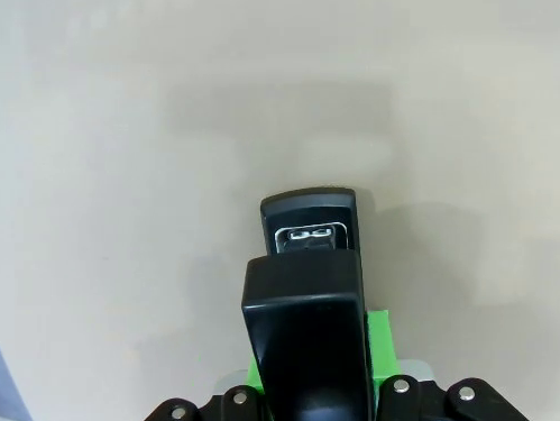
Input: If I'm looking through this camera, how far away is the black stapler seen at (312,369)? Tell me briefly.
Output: Estimated at 9 cm.
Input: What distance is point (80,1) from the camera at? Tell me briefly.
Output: Close to 13 cm.
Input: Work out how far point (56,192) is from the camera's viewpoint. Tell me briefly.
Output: Point (56,192) sits about 15 cm away.
